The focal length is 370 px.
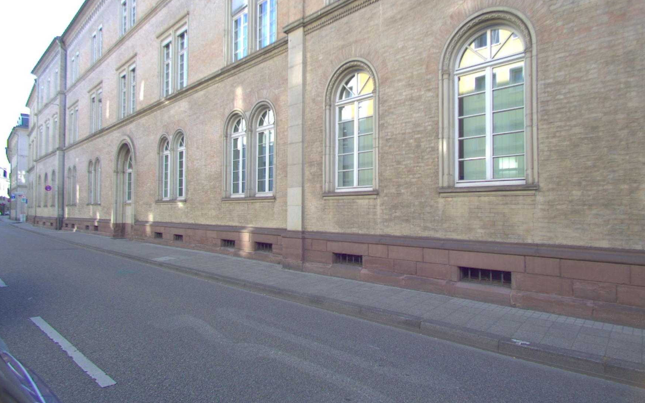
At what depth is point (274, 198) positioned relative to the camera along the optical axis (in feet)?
33.0

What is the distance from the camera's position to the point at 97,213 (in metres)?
21.5

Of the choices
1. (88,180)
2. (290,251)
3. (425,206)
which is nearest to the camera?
(425,206)

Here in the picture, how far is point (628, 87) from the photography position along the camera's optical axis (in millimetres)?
4693

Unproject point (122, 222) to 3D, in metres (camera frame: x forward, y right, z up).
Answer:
(19.52, -10.62, -1.09)

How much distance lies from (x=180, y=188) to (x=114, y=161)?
6.93m

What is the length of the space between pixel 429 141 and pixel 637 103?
286cm

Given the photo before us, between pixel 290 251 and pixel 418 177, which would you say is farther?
pixel 290 251

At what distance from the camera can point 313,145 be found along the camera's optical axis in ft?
28.5

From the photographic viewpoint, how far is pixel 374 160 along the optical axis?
8319 mm

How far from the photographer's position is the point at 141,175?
16933 mm

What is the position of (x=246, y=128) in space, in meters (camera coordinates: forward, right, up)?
(11.10, -2.29, 2.16)

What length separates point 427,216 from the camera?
21.8 ft

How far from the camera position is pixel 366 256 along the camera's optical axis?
748 centimetres

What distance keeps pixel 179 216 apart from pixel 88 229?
12.1 metres

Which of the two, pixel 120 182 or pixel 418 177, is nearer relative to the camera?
pixel 418 177

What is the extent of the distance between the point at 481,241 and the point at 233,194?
8256mm

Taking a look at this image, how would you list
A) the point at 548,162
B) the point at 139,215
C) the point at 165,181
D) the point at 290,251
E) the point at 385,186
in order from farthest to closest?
the point at 139,215 > the point at 165,181 > the point at 290,251 > the point at 385,186 > the point at 548,162

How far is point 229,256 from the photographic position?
11.3 metres

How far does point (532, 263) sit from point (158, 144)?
14.8 m

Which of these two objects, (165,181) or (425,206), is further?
(165,181)

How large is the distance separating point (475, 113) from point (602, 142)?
2186mm

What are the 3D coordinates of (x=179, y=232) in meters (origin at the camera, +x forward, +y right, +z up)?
(13.92, -5.44, -1.15)
